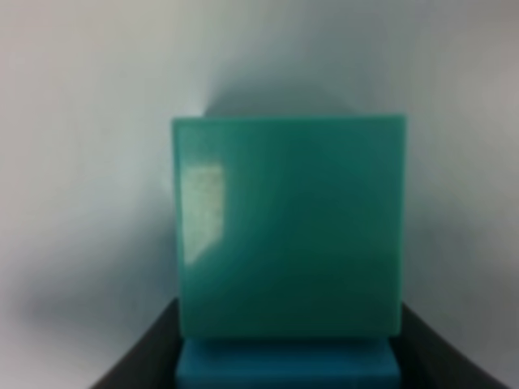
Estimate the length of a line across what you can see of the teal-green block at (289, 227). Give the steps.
True span: about 4.1 cm
Endpoints: (289, 118), (289, 336)
Span in the image = 336 - 118 = 218 px
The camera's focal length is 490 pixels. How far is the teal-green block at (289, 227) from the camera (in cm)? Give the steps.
Distance = focal length * true span / span in the image = 490 * 4.1 / 218 = 9.2 cm
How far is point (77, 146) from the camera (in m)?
0.129
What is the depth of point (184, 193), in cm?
8.9
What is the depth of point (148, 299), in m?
0.134
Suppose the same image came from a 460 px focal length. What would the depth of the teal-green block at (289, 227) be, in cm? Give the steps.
Distance = focal length * true span / span in the image = 460 * 4.1 / 218 = 8.7 cm
